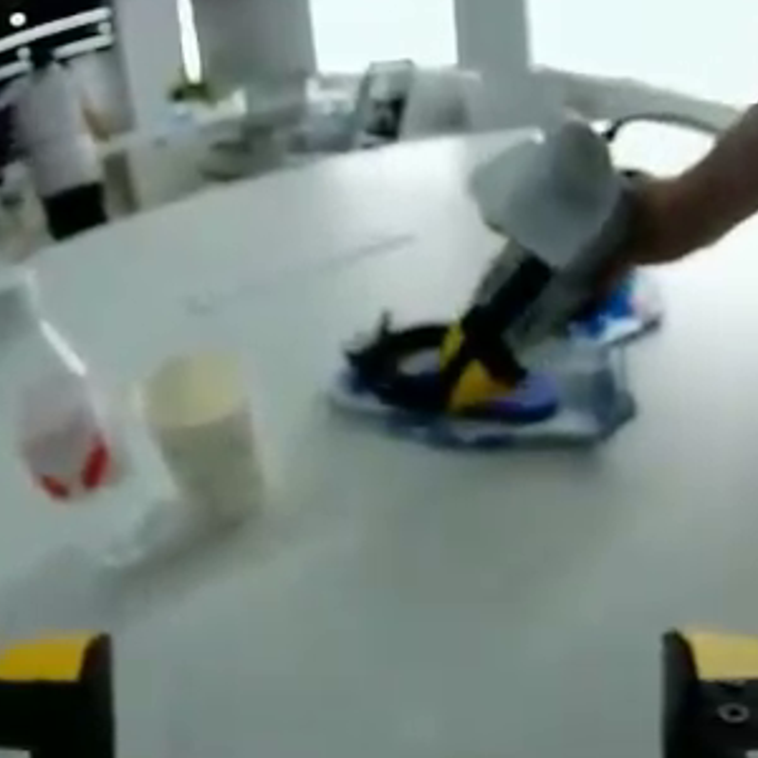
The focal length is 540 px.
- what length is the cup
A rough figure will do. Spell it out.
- Ten centimetres.
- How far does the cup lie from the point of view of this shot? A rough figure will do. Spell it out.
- Thirty centimetres.
